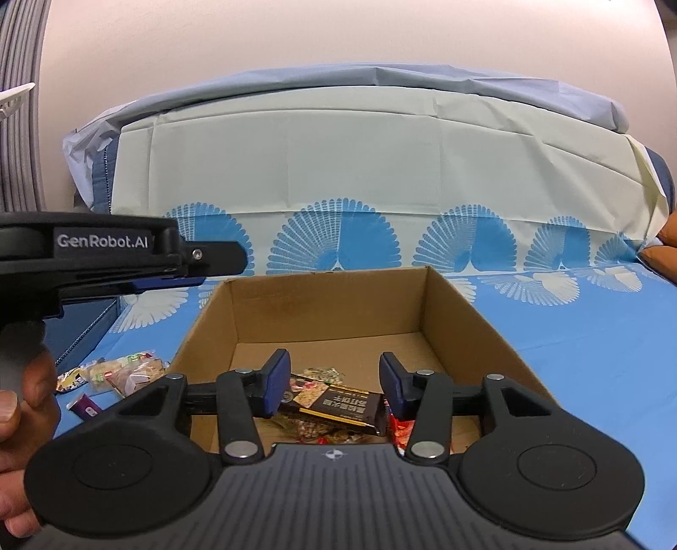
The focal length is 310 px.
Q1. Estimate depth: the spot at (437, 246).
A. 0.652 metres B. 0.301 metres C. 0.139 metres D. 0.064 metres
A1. A.

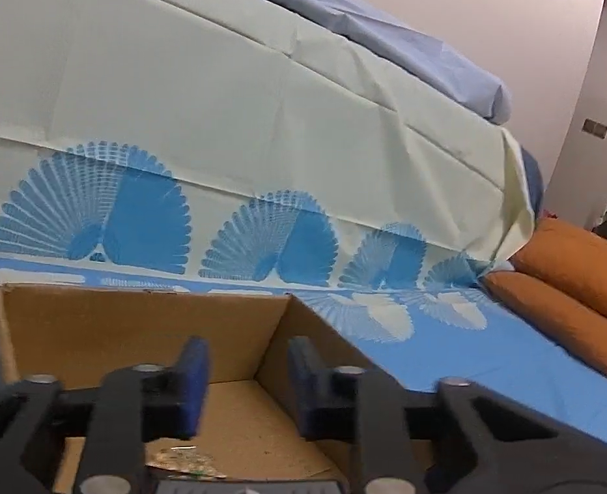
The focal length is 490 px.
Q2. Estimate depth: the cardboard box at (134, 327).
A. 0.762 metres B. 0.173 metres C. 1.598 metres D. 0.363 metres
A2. D.

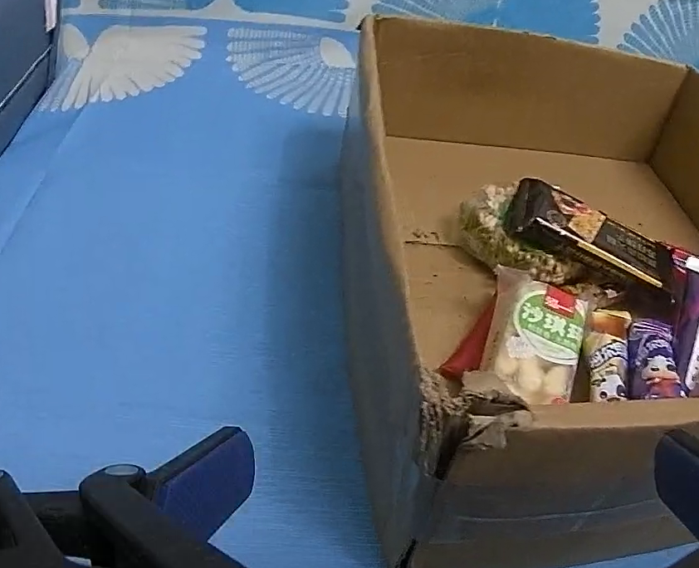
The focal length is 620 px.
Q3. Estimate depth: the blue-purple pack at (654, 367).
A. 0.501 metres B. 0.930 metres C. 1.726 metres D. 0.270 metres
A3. D.

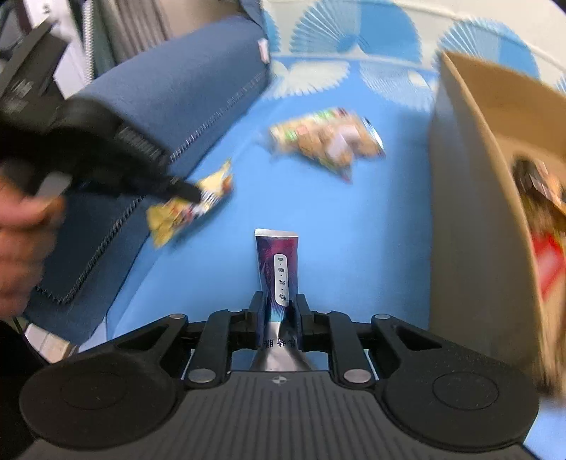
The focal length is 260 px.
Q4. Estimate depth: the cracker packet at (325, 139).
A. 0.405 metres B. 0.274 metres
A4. B.

